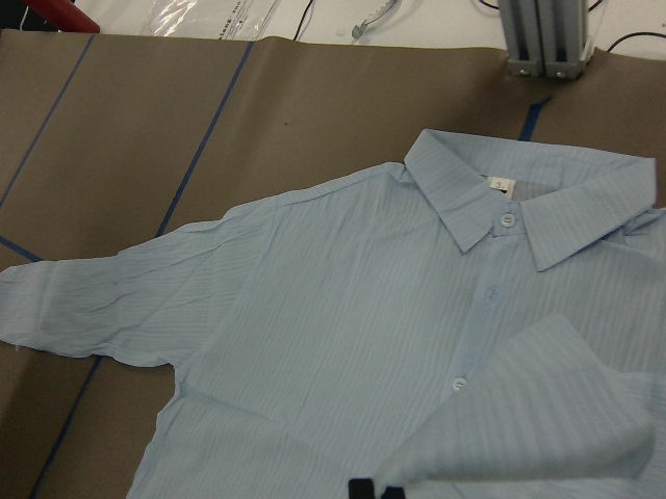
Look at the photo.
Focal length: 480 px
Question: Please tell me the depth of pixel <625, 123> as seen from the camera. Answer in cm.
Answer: 41.0 cm

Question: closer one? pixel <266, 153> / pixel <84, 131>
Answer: pixel <266, 153>

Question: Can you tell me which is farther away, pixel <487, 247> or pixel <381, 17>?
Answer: pixel <381, 17>

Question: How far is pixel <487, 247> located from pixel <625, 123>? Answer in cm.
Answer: 15.7 cm

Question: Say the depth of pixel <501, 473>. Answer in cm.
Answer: 18.5 cm

